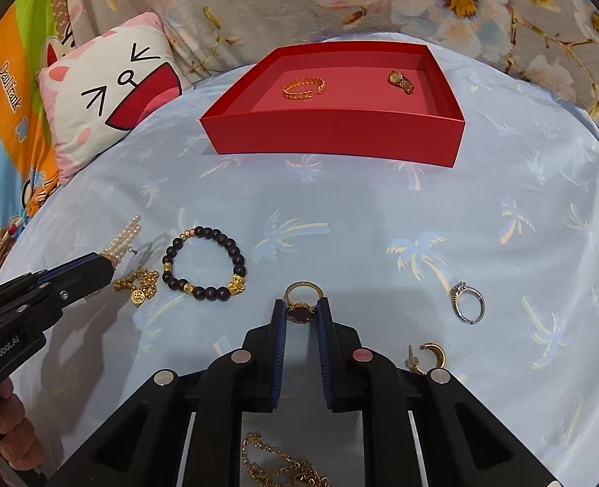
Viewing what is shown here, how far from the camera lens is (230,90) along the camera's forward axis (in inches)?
9.87

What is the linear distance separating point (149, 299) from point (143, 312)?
11 mm

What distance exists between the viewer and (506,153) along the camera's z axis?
0.602 ft

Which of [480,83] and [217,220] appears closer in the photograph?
[217,220]

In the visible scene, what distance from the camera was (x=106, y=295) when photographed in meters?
0.156

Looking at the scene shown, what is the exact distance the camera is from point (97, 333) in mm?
136

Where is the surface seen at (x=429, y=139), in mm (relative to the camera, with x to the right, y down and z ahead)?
(103, -83, 171)

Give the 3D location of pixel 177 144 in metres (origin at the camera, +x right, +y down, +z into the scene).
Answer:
(-0.168, -0.136, 0.301)

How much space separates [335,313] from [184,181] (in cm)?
19.9

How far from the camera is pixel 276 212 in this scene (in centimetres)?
18.0

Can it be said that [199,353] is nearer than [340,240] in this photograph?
Yes

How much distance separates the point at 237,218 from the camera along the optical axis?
0.602ft

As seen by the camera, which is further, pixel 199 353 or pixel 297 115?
pixel 297 115

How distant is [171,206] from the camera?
21.0 cm

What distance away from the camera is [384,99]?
0.851 ft

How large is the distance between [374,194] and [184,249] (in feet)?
0.478

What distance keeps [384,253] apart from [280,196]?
9.0 centimetres

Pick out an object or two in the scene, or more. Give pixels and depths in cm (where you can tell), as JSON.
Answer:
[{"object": "gold charm chain", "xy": [139, 285]}, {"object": "small gold watch", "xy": [401, 81], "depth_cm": 26.8}, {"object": "gold bangle", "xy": [302, 89]}, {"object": "silver ring", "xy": [469, 301]}, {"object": "dark red stone", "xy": [302, 310], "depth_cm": 12.7}, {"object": "gold chain necklace", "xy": [284, 469]}]
